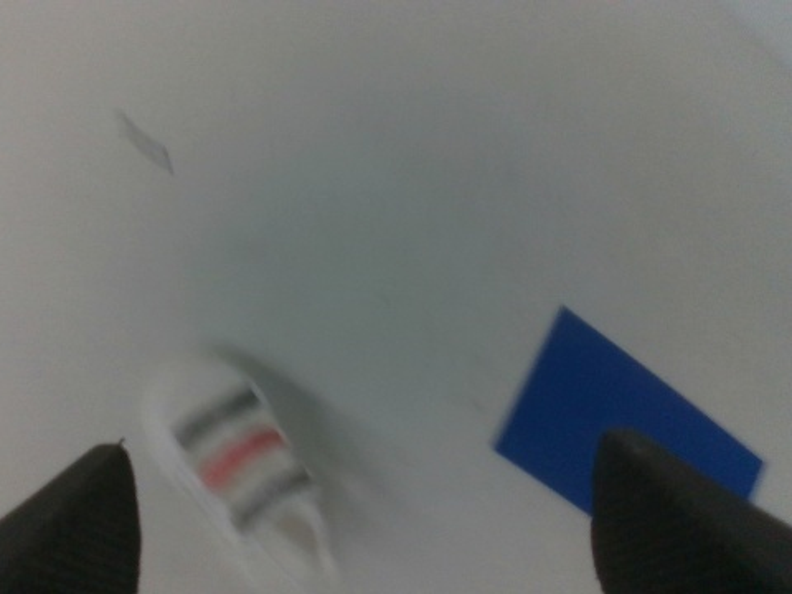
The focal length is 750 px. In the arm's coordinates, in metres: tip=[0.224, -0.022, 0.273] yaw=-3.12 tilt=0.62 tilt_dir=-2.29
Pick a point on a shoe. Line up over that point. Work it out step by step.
Shoe: at (235, 462)
Going straight down, the gripper lands at: (126, 410)
Error right in the image ~ 0.040 m
Error up in the image ~ -0.023 m
Image right, in the arm's axes = (cos(yaw), sin(yaw)) = (cos(-3.12), sin(-3.12)) = (-1.000, -0.022)
Image up, in the arm's axes = (-sin(yaw), cos(yaw)) = (0.022, -1.000)
Move = error right * image right + error up * image up = 0.040 * (-1.000, -0.022) + (-0.023) * (0.022, -1.000) = (-0.041, 0.022) m
Goal = tip + move = (0.224, -0.022) + (-0.041, 0.022) = (0.183, 0.000) m
Length of the move = sqrt((-0.041)**2 + 0.022**2) = 0.047 m
Lined up to begin with (within 0.02 m)? 0.047 >= 0.02, so no
